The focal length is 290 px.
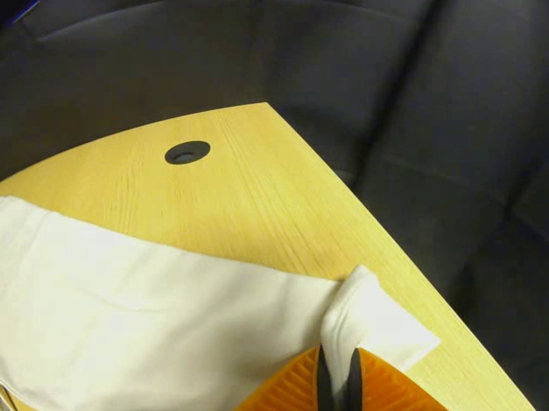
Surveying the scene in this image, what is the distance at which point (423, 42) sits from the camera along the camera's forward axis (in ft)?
1.109

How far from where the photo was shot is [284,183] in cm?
26.3

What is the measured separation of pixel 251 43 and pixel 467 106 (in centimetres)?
34.6

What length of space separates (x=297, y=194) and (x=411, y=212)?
1.098ft

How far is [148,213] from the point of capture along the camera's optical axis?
237 mm

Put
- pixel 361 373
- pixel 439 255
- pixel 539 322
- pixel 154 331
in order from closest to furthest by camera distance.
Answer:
pixel 361 373 < pixel 154 331 < pixel 539 322 < pixel 439 255

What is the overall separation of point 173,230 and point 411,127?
40.0cm

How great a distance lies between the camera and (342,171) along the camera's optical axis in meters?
0.558

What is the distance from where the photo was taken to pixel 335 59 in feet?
1.304

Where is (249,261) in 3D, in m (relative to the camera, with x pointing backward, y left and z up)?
(-0.190, 0.018, -0.044)

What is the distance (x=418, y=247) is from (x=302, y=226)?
0.408 meters

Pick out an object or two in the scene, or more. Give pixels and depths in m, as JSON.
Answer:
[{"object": "tabletop", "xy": [264, 198], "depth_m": 0.246}]

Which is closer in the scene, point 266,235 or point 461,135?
point 266,235

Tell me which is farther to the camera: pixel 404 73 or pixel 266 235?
pixel 404 73

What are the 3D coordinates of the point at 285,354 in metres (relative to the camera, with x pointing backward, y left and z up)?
(-0.133, -0.002, -0.091)

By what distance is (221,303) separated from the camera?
0.526ft

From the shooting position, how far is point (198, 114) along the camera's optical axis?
1.403ft

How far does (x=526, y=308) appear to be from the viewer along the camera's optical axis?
0.305 metres
